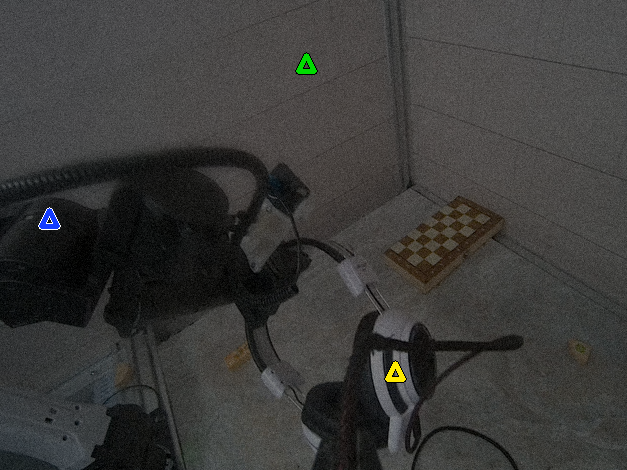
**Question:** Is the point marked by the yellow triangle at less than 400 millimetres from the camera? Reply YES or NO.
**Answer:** YES

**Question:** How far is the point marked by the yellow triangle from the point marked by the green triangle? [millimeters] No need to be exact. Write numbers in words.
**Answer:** six hundred eight millimetres

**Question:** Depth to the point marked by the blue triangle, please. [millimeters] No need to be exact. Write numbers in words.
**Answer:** two hundred forty-two millimetres

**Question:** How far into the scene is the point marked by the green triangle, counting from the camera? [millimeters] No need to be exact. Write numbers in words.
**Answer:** seven hundred eight millimetres

